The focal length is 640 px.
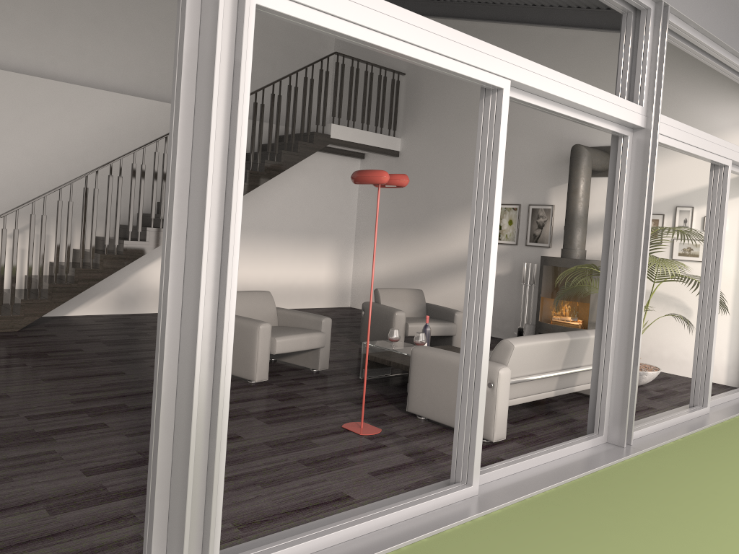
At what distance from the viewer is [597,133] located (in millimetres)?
8154

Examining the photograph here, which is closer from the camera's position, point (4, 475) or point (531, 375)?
point (4, 475)

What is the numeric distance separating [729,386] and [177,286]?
665cm

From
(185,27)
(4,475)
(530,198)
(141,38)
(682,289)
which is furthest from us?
(141,38)

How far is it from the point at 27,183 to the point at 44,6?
2711 millimetres

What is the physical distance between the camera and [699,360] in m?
5.58

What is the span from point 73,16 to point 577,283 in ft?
25.5

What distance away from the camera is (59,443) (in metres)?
3.76

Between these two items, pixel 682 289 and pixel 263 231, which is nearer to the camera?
pixel 682 289

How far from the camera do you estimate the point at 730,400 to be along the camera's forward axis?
6117 mm

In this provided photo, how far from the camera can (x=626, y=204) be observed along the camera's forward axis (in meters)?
4.44

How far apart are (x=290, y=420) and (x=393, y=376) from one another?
5.94 feet

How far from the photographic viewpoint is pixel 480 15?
9.62 metres

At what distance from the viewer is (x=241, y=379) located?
5651 millimetres

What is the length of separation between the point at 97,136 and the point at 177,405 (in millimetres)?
7146

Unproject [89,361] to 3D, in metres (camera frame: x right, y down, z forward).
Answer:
(-2.57, 1.01, 5.89)

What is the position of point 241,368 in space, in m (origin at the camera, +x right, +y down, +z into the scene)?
(-1.11, 1.01, 5.54)

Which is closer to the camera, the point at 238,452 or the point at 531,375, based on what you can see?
the point at 238,452

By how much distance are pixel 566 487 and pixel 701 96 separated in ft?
17.8

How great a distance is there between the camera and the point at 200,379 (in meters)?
2.26

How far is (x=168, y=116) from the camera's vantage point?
9.09 m

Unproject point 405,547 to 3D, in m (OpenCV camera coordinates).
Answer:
(0.16, 1.30, 2.81)

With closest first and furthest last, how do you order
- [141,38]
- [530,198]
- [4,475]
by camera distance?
[4,475] → [530,198] → [141,38]
